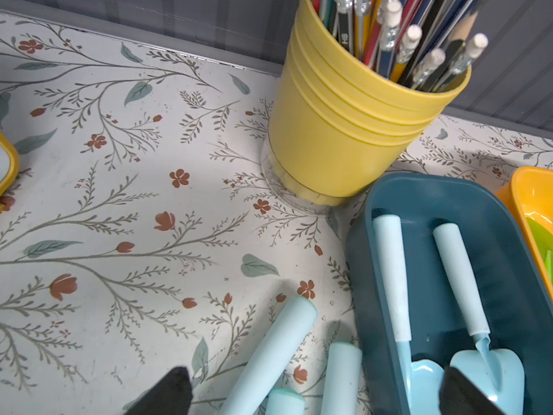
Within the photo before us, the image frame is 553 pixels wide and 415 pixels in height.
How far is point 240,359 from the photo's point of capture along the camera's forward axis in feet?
0.73

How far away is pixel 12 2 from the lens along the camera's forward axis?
0.34 meters

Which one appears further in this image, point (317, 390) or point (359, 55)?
point (317, 390)

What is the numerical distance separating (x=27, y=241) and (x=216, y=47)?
277 mm

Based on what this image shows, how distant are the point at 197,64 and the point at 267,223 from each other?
18.4 cm

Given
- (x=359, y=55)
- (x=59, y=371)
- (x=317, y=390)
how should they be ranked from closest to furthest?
(x=359, y=55), (x=59, y=371), (x=317, y=390)

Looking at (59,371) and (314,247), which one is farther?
(314,247)

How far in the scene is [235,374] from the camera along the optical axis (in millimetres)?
219

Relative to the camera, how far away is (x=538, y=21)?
0.34m

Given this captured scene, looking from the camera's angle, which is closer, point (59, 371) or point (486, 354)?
point (59, 371)

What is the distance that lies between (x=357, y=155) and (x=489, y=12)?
0.30 meters

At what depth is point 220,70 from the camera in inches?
13.47

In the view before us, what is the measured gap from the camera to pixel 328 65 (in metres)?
0.16

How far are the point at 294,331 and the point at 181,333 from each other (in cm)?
8.0

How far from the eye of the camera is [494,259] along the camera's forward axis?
0.884ft

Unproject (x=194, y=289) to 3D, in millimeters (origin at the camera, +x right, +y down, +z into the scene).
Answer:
(-60, 58, 238)

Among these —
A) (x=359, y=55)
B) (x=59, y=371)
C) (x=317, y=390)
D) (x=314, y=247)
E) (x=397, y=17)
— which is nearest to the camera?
(x=397, y=17)

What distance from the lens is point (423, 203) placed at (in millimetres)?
286

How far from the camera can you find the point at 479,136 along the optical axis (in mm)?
411

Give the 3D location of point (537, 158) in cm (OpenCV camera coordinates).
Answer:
(40.4, -7.1, 42.4)

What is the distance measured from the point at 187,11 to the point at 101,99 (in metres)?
0.14

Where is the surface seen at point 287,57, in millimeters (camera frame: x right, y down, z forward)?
(8, -93, 203)

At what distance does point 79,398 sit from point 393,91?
0.25 metres
